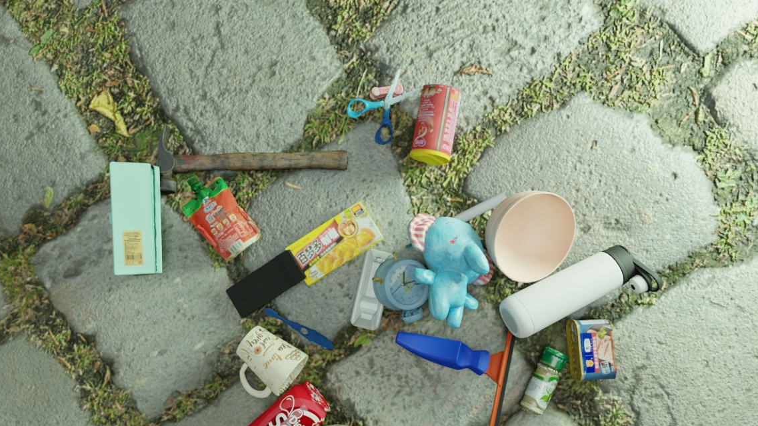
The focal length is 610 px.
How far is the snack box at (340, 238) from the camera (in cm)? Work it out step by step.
Opposite edges: (298, 265), (372, 219)
Physical span across the view ≈ 14.8 cm
Span in the image = √((372 - 298)² + (265 - 219)²) = 87 px
Depth = focal length × physical span / span in the image = 610 × 14.8 / 87 = 103.8 cm
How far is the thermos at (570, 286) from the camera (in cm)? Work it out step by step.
Opposite edges: (501, 317), (645, 266)
Physical span across the view ≈ 24.1 cm
Span in the image = √((645 - 501)² + (317 - 266)²) = 153 px
Depth = focal length × physical span / span in the image = 610 × 24.1 / 153 = 96.1 cm
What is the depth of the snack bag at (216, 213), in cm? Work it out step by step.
Opposite edges: (188, 177), (243, 251)
Physical span across the view ≈ 15.4 cm
Span in the image = √((243 - 188)² + (251 - 177)²) = 92 px
Depth = focal length × physical span / span in the image = 610 × 15.4 / 92 = 102.1 cm
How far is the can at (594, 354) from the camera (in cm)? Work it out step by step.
Opposite edges: (591, 319), (591, 379)
Physical span across the view ≈ 9.7 cm
Span in the image = 379 - 319 = 60 px
Depth = focal length × physical span / span in the image = 610 × 9.7 / 60 = 98.6 cm
